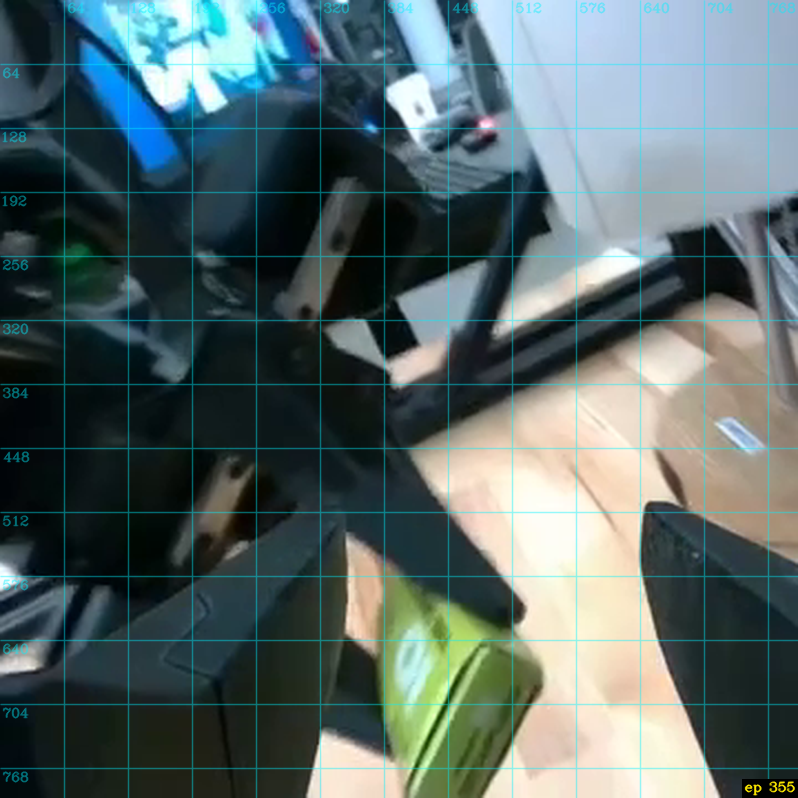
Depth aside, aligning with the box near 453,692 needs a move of 1 centimeter left and 3 centimeters down.
